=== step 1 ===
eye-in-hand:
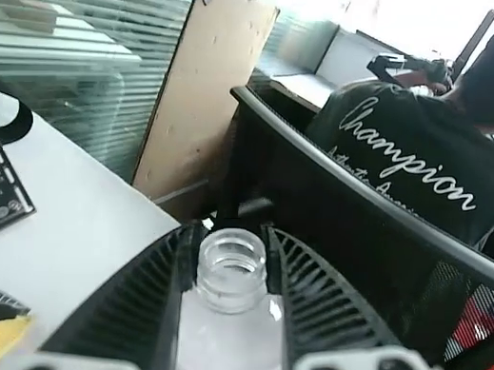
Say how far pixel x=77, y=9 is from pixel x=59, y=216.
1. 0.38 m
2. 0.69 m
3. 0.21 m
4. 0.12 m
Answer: 2
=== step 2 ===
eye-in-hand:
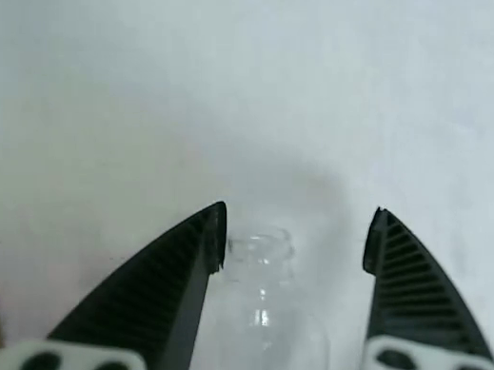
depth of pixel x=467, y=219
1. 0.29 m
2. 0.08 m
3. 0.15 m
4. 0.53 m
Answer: 3
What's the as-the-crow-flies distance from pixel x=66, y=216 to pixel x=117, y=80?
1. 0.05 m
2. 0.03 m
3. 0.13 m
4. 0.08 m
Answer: 1
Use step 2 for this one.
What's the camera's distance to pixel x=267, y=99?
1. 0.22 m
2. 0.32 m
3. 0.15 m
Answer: 3
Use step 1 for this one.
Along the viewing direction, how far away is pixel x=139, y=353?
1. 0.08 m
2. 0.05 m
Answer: 1
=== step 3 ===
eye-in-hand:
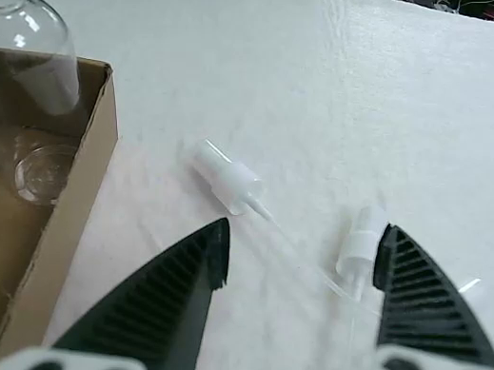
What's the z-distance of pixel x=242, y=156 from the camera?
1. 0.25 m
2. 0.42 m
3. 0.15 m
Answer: 1
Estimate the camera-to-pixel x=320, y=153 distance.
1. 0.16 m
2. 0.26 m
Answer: 2
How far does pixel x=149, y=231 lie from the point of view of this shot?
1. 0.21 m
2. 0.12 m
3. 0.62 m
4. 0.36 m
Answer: 1
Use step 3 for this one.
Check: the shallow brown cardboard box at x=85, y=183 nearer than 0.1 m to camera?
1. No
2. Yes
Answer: 1
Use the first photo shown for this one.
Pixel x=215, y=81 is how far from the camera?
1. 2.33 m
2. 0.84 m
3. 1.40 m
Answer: 3
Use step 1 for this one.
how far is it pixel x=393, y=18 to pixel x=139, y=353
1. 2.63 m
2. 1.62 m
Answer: 1
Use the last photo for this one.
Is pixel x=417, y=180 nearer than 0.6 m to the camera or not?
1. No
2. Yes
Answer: 2
